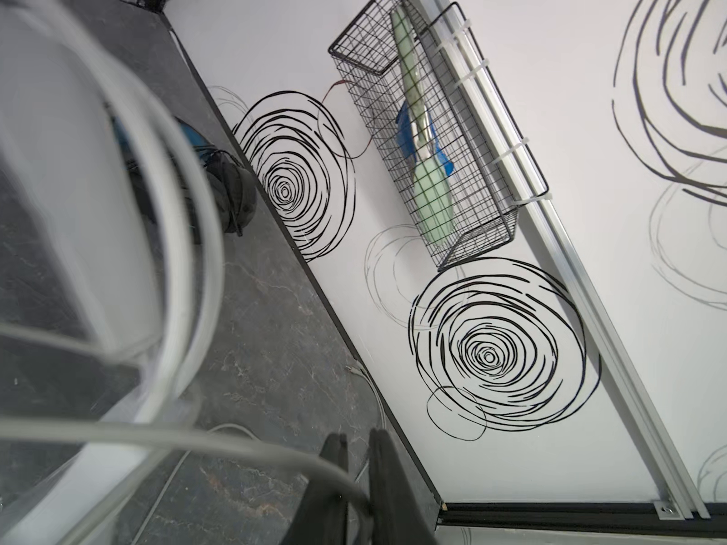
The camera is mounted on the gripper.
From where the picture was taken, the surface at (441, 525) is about 0.695 m away.
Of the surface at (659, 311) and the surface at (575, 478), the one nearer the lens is the surface at (659, 311).
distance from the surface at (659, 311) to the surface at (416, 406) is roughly 0.437 m
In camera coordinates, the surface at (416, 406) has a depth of 0.664 m.
